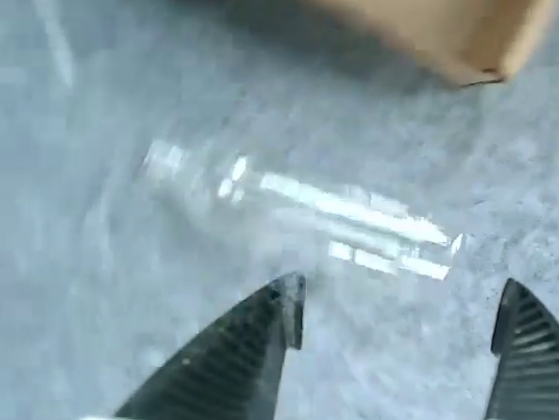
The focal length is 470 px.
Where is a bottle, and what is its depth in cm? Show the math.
Position in the image: (358, 226)
Opposite edges: (144, 168), (452, 260)
Apparent size = sqrt((452 - 144)**2 + (260 - 168)**2) = 321 px
True size ~ 13.3 cm
Distance from the camera = focal length * true size / apparent size = 470 * 13.3 / 321 = 19.5 cm
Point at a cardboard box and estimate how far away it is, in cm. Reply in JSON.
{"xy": [472, 11], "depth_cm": 18.7}
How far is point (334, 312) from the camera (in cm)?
20.3
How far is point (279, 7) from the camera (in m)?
0.183
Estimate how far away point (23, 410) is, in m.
0.200
